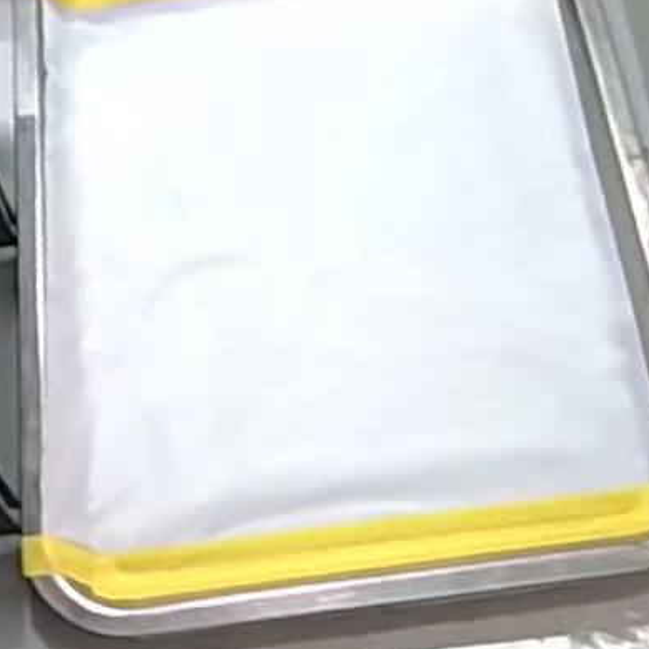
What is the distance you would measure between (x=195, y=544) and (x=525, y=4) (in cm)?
29.2

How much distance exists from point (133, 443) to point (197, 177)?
12.7 cm

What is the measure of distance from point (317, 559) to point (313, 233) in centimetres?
14.3

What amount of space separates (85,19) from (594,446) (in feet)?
1.003

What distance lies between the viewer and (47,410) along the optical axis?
47.9cm

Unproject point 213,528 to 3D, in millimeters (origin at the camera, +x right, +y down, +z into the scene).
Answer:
(-42, 78, 463)

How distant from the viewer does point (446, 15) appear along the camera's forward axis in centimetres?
57.3

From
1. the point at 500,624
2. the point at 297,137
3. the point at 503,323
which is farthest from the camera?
the point at 297,137

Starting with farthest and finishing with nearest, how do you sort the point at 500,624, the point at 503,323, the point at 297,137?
the point at 297,137 > the point at 503,323 > the point at 500,624

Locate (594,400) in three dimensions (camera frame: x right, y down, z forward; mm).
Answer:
(105, 30, 473)

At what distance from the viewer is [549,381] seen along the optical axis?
1.565 ft

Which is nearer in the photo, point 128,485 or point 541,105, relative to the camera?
point 128,485

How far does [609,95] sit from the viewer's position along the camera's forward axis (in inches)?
20.76

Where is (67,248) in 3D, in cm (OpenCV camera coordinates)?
(-10.8, -3.2, 51.1)

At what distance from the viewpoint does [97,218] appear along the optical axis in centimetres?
52.0

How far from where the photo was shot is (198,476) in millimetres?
471

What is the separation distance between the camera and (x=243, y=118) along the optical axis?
1.806ft

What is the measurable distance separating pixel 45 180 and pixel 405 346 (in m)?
0.169

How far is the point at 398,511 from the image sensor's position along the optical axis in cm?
46.2

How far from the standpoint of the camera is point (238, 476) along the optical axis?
1.545 ft

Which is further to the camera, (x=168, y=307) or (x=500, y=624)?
(x=168, y=307)

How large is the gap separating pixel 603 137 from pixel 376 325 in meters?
0.129
